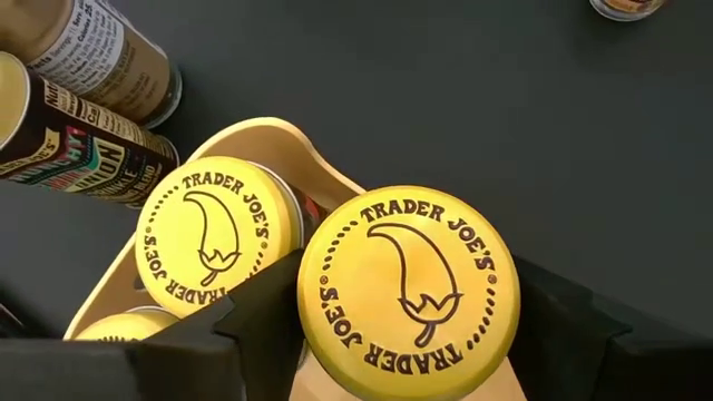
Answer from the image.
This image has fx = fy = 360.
[request] What is the distance between the camera and the spot at [653, 125] (centimetres)? No need to be exact. Number only.
[reply] 20
[request] So which is further, the spot at [552, 76] or the yellow-lidded jar at [407, 292]?
[reply] spot at [552, 76]
[request] Give me the depth of the spot at [524, 236]. [centimetres] No need to be exact. Number only.
[reply] 19
